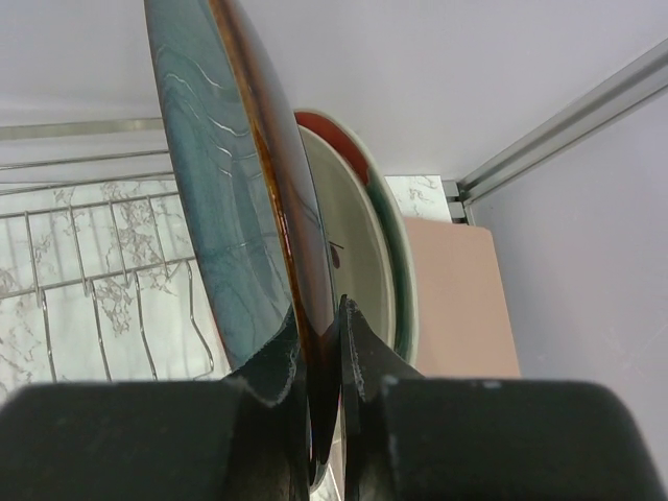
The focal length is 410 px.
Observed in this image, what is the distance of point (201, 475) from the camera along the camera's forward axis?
30mm

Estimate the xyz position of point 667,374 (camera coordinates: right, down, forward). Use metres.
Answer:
(0.301, 0.110, 0.363)

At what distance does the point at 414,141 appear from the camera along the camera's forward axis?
1.357 feet

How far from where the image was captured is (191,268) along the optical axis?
366 mm

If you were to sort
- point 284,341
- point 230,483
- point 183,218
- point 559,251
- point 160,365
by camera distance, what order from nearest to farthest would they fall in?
1. point 230,483
2. point 284,341
3. point 160,365
4. point 183,218
5. point 559,251

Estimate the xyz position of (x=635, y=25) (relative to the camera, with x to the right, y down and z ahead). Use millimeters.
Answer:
(220, -164, 294)

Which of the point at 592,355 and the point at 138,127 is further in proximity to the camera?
the point at 592,355

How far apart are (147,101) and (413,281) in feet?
0.72

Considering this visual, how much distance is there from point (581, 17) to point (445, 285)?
268mm

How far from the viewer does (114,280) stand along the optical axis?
0.34 meters

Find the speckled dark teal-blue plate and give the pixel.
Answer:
(219, 209)

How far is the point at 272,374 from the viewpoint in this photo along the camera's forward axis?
0.08m

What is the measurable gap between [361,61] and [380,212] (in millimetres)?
137

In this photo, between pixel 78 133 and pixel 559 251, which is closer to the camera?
pixel 78 133

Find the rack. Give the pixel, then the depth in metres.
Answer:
(74, 243), 0.338 metres

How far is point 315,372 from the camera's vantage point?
0.302 ft

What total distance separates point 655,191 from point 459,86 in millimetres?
202

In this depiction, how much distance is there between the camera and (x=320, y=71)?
28.0cm

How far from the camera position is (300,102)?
31.3cm
